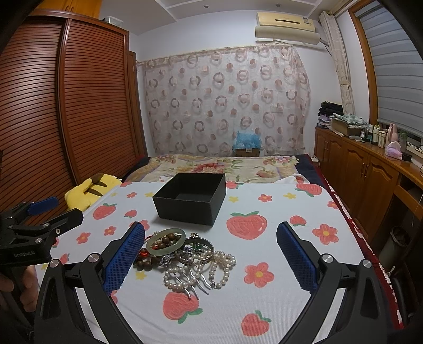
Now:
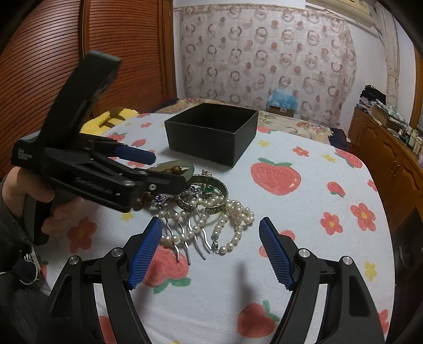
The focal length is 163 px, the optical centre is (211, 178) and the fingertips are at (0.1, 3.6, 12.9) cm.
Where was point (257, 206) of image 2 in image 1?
[236, 251]
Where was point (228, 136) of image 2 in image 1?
[205, 205]
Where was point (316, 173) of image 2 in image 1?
[280, 212]
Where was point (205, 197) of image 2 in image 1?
[197, 253]
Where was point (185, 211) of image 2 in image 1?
[186, 265]
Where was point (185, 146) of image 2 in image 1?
[173, 215]
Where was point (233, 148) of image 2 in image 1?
[210, 213]
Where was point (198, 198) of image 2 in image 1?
[193, 254]
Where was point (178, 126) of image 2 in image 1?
[164, 200]
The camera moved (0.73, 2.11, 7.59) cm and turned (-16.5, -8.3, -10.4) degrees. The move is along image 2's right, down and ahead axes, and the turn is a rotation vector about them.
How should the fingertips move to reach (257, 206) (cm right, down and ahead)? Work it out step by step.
In image 1: (236, 251)
Lens distortion: small
Without the rotation = (236, 251) rotated by (16.5, 8.3, 10.4) degrees = (249, 206)
Disparity in x = 249 − 257 = -8 px, too small to triangulate
Depth by eye ≈ 18.7 cm
Right of the camera ≈ 5.6 cm
Down from the camera ≈ 3.4 cm
From the fingertips = (right, down, depth) − fingertips = (5.6, 3.4, 18.7) − (0.1, 3.6, 12.9) = (5.5, -0.2, 5.8) cm
Would the fingertips close on that exact spot? no
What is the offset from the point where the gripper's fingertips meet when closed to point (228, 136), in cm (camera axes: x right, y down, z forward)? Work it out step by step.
In image 1: (205, 205)
Lens distortion: small
Without the rotation = (205, 205) rotated by (16.5, 8.3, 10.4) degrees = (228, 159)
Disparity in y = 159 − 136 = 23 px
Pixels from centre = 159 − 178 = -19 px
Depth = (focal length × move down − pixels from centre × move ahead) / disparity = (163 × 2.11 − (-19) × 7.59) / 23 = (343.93 − (-144.21)) / 23 = 488.14 / 23 = 21.2 cm
Right of the camera ≈ 2.4 cm
Down from the camera ≈ -5.5 cm
From the fingertips = (right, down, depth) − fingertips = (2.4, -5.5, 21.2) − (0.1, 3.6, 12.9) = (2.3, -9.1, 8.3) cm
Would the fingertips close on that exact spot? no
